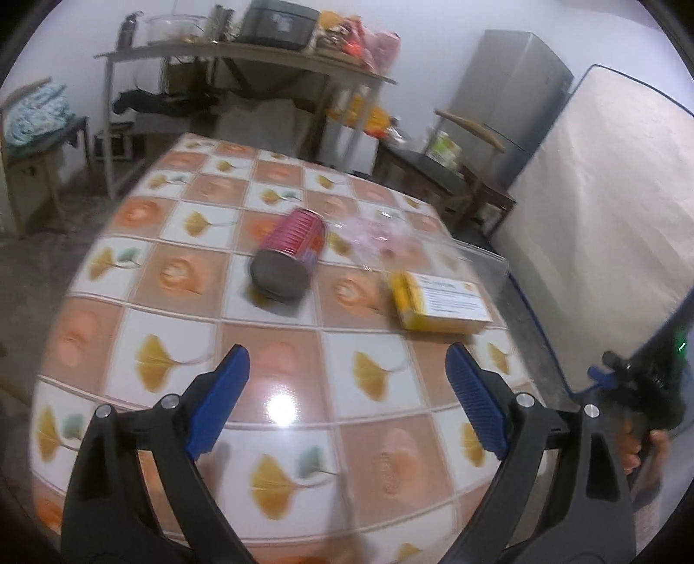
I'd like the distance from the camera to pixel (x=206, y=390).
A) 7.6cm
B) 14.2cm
A) 7.6cm
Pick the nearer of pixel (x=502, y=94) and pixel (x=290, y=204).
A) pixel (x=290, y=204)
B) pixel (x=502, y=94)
A) pixel (x=290, y=204)
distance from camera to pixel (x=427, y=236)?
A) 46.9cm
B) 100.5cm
A) 46.9cm
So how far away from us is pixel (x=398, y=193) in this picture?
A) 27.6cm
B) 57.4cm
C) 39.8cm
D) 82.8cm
B) 57.4cm
